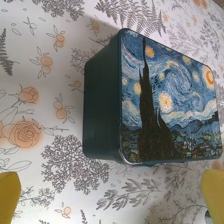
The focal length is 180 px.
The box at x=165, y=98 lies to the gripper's right.
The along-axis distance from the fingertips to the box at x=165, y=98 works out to 11 cm.
